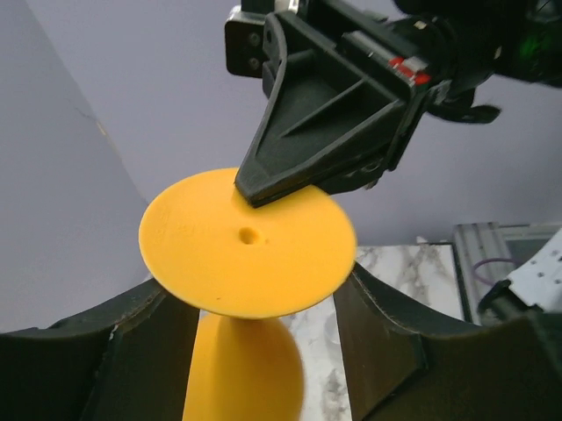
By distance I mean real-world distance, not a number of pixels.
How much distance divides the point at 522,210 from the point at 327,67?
0.71 metres

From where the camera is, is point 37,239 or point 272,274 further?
point 37,239

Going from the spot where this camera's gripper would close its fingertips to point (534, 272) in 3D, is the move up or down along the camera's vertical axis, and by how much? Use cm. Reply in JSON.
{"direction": "down", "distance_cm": 5.1}

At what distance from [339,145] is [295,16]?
0.10m

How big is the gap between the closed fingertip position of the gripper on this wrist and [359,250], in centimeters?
65.3

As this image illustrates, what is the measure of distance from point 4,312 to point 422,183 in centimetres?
80.0

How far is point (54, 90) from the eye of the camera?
2.227 feet

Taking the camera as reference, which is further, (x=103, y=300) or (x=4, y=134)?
(x=103, y=300)

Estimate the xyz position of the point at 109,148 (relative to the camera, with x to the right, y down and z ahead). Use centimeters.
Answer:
(-41.1, -15.6, 80.4)

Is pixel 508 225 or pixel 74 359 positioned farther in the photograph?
pixel 508 225

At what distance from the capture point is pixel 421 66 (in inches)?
5.89

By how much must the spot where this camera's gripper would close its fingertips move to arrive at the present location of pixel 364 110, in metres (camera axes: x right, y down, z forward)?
(0.045, -0.069, 0.015)

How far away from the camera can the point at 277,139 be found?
0.498 ft

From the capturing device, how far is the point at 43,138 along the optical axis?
65.2cm

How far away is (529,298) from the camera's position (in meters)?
0.41

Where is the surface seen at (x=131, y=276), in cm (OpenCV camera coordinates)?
(-37.9, 15.4, 85.1)

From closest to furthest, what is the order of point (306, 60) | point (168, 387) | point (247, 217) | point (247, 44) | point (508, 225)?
point (168, 387) → point (247, 217) → point (306, 60) → point (247, 44) → point (508, 225)

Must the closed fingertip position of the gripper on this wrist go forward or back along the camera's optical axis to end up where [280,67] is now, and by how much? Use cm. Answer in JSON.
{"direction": "forward", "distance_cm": 2.2}

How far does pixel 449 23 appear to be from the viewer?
7.86 inches

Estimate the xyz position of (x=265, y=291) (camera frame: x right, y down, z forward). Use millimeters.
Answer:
(-5, 23, 102)

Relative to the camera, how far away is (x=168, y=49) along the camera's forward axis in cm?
63.2

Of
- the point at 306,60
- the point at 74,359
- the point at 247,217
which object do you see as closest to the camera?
the point at 74,359

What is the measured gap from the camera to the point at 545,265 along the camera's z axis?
0.41 meters

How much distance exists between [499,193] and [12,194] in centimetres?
91.0

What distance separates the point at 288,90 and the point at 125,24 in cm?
60.2

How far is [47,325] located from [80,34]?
556 millimetres

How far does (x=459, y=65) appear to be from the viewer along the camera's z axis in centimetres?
20.3
